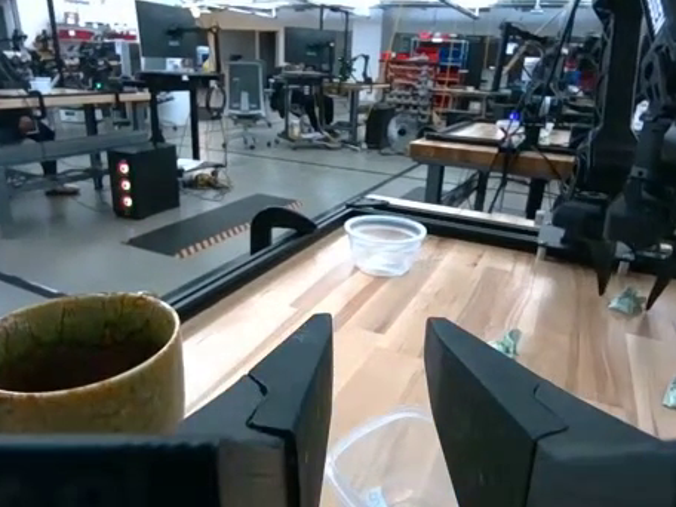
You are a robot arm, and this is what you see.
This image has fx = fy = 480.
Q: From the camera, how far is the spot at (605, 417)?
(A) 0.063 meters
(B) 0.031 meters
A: (A) 0.063 meters
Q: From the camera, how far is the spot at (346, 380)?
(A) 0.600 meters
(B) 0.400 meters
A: (B) 0.400 meters
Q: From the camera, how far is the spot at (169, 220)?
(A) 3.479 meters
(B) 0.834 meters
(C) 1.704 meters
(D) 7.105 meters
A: (A) 3.479 meters
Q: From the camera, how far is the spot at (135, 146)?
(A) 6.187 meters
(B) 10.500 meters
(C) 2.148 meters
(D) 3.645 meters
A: (D) 3.645 meters
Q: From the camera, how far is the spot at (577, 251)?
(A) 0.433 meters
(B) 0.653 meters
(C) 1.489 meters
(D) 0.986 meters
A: (B) 0.653 meters
